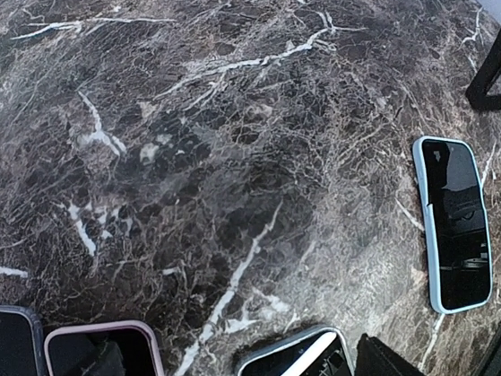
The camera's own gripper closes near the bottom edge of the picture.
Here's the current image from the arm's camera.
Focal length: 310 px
L/R of the phone at 458,243 w.r.t. gripper = right
forward reach from the jaw tips to the phone at 458,243 (m) = 0.111
